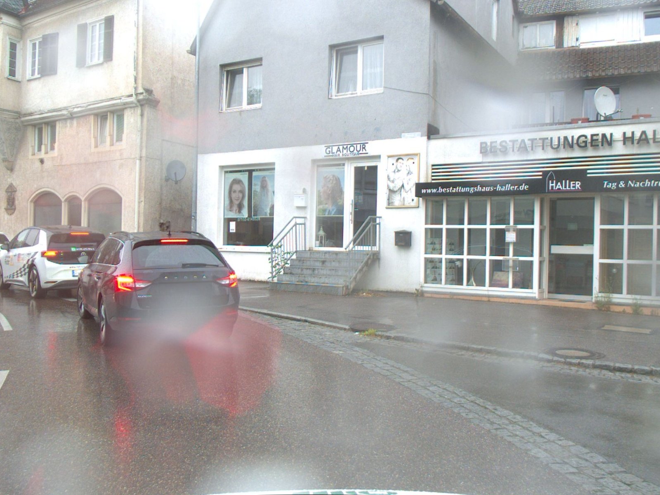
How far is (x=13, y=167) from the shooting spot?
26.5m

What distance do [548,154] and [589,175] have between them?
3.95ft

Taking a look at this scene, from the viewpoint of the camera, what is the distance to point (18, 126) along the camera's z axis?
1017 inches

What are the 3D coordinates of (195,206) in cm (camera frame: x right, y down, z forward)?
(-403, -117, 1989)

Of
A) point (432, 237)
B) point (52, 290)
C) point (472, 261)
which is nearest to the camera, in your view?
point (52, 290)

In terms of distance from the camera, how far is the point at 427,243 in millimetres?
15933

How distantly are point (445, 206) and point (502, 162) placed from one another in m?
1.61

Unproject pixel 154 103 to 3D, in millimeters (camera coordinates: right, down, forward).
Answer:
(-5833, -4553, 21896)

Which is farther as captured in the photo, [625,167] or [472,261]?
[472,261]

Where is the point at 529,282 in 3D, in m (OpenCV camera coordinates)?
(4.54, 0.76, 15.27)

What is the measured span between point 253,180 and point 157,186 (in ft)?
15.3

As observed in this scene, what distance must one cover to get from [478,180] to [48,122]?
1746cm

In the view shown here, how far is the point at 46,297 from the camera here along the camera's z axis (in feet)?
47.3

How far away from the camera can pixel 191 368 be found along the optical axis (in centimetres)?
808

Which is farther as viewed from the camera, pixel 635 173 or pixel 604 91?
pixel 604 91

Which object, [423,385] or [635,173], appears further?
[635,173]

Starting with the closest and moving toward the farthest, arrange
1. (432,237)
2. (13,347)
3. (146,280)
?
(146,280) < (13,347) < (432,237)

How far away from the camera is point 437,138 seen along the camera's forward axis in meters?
16.2

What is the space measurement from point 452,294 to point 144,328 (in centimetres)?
890

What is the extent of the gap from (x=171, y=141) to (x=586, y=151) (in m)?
14.0

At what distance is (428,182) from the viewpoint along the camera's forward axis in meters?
16.3

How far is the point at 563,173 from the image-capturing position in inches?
561

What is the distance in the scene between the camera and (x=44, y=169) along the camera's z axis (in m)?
25.3
